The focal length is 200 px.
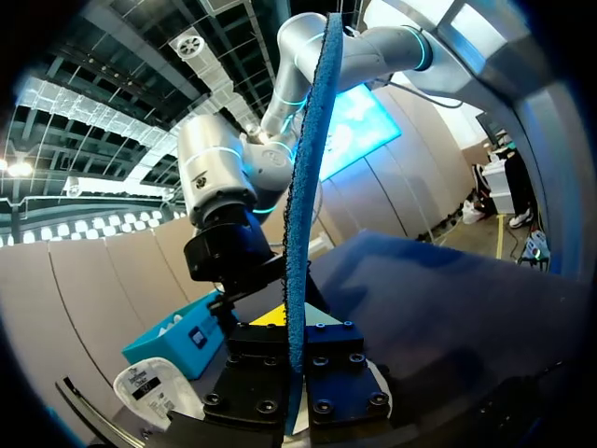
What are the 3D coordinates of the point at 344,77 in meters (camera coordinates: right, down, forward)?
(0.081, -0.257, 0.255)

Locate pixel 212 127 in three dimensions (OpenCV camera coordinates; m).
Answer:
(-0.131, -0.156, 0.256)

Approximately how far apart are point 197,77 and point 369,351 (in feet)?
17.62

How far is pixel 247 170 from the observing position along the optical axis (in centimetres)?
30.0

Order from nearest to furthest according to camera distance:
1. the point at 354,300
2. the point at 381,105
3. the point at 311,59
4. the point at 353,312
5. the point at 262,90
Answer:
the point at 311,59, the point at 353,312, the point at 354,300, the point at 381,105, the point at 262,90

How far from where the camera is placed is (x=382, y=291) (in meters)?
0.35

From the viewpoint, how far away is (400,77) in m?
2.12

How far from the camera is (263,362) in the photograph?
0.217 feet

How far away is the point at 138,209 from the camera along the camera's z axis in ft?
16.29

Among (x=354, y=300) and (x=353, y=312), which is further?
(x=354, y=300)

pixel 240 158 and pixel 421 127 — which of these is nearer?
pixel 240 158

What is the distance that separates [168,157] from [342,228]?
219.48 inches

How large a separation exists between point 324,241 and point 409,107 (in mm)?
2003

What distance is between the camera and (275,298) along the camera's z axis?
717 millimetres

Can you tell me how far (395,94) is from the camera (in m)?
1.83

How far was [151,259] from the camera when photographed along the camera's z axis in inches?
74.50

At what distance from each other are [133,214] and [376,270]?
6895mm
